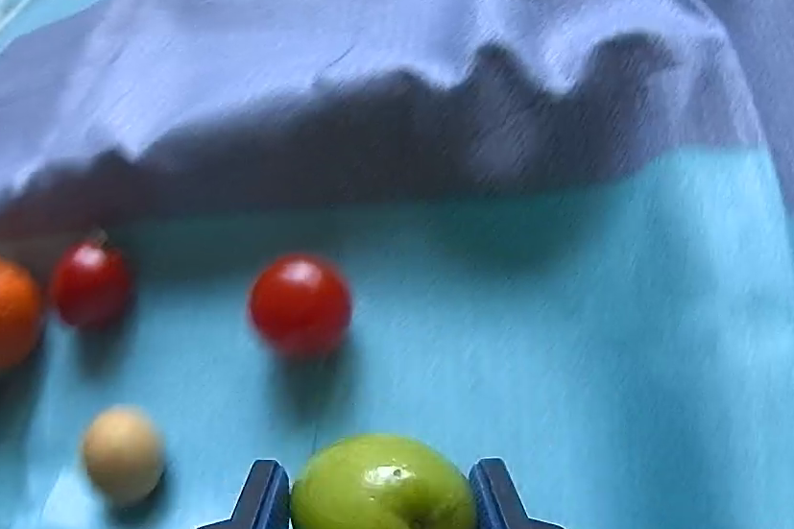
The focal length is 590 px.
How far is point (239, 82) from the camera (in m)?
0.186
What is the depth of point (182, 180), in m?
0.172
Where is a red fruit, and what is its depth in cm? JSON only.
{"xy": [300, 300], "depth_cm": 14.9}
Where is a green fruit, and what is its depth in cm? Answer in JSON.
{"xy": [385, 516], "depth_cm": 10.5}
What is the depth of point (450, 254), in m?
0.161
